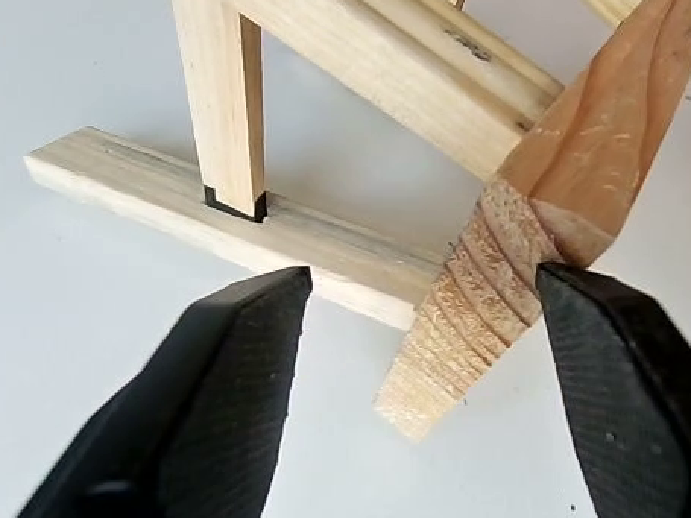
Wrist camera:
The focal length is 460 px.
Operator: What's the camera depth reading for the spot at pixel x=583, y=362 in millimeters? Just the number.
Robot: 73
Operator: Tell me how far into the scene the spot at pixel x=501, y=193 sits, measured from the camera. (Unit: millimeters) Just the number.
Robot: 89
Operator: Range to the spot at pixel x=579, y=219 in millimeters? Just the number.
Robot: 82
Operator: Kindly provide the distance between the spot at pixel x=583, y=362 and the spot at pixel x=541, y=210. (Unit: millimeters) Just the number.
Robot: 29
